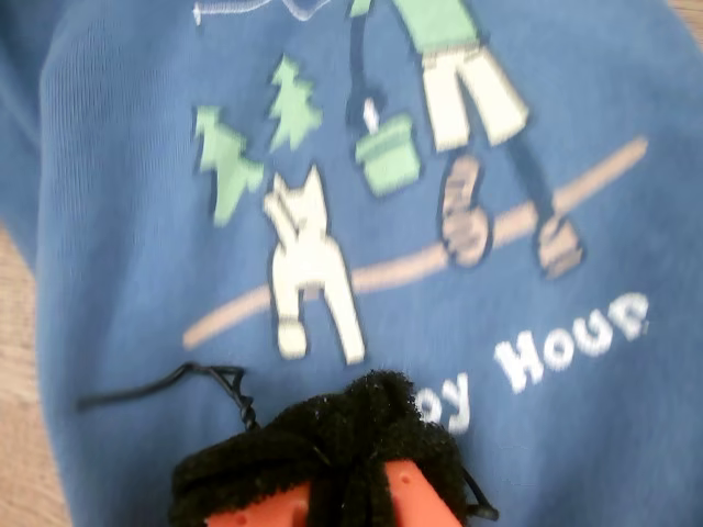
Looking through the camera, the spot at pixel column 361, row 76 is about 0.119 meters away.
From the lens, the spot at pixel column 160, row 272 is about 0.109 meters away.
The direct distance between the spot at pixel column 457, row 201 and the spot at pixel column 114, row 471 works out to 0.120 meters.
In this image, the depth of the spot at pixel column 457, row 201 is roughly 0.108 meters.
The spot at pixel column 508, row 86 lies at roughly 0.110 meters from the camera.
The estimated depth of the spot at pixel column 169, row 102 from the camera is 0.117 meters.
